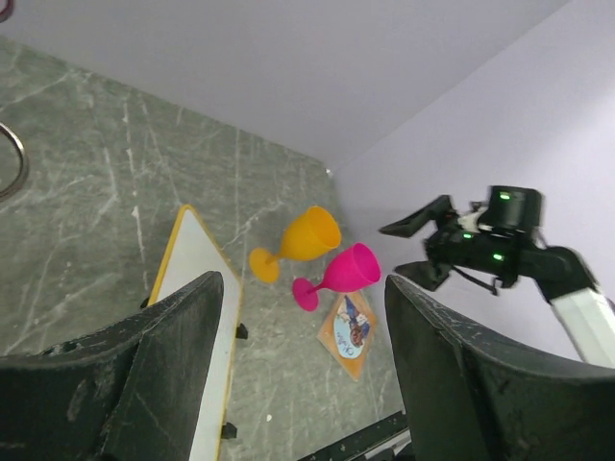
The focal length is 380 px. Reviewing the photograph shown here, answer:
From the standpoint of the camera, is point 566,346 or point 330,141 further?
point 330,141

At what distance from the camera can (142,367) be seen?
3.28 inches

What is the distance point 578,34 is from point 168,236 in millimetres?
912

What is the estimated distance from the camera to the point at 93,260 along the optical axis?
51.0 cm

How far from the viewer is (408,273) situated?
65.7 cm

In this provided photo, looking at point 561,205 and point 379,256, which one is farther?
point 379,256

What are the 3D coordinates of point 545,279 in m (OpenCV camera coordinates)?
(0.298, 0.057, 0.465)

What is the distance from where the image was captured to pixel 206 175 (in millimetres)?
749

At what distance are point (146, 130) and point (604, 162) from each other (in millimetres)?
882

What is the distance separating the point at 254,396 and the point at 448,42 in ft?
2.644

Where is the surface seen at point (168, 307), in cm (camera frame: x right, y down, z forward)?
(-4.0, 2.1, 10.8)

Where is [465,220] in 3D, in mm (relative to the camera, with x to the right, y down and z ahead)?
(257, -21, 605)

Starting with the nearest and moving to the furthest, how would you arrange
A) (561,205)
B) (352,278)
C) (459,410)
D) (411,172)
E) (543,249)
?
(459,410)
(543,249)
(352,278)
(561,205)
(411,172)

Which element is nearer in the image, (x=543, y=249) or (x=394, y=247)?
(x=543, y=249)

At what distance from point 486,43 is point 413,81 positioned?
0.564ft

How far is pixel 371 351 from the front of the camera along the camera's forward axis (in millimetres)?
864

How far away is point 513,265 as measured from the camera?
1.640 feet

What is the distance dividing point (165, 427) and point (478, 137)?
3.125 ft

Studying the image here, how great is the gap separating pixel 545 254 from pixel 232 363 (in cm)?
46.6

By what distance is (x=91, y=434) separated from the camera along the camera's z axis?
6.6cm

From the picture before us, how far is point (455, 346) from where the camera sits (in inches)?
3.46

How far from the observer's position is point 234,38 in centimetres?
68.2

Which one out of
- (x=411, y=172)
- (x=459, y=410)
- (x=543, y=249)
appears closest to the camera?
(x=459, y=410)
